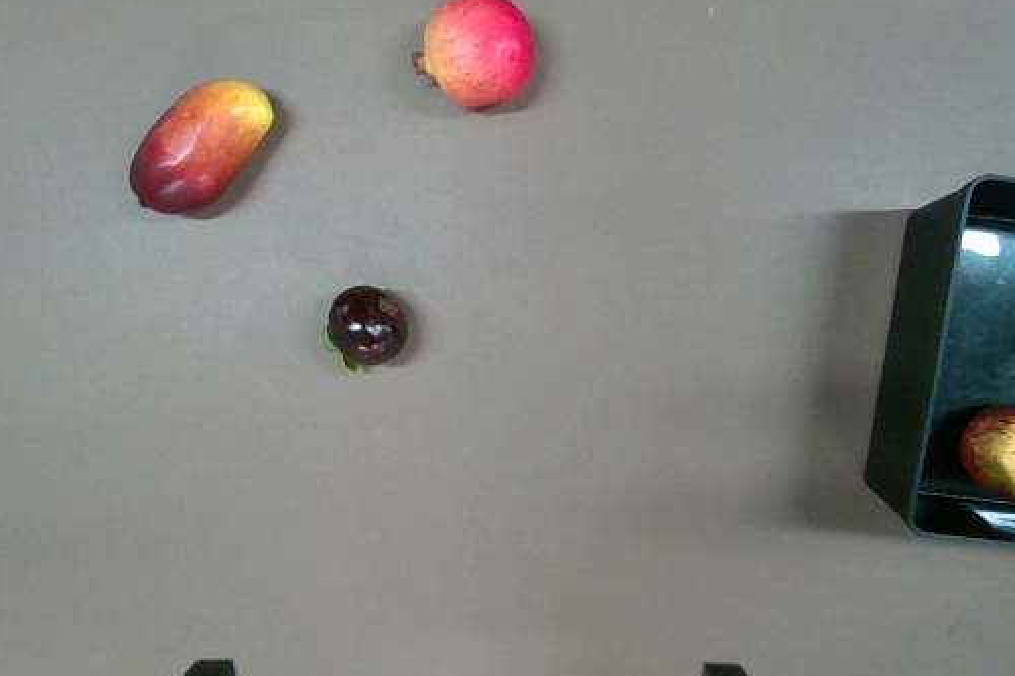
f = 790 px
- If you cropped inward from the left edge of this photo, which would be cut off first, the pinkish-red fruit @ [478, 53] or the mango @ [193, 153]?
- the mango
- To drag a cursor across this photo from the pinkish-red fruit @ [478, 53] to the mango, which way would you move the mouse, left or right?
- left
